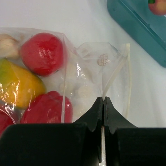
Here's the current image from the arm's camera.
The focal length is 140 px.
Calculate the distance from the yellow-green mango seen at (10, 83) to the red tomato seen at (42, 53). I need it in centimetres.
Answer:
Around 6.4 centimetres.
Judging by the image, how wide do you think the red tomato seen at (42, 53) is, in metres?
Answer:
Looks like 0.071 metres.
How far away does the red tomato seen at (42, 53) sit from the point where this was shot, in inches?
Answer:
About 8.5 inches.
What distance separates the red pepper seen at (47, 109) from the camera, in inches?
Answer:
Approximately 8.4 inches.
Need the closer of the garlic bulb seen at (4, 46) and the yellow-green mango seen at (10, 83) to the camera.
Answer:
The yellow-green mango is closer to the camera.
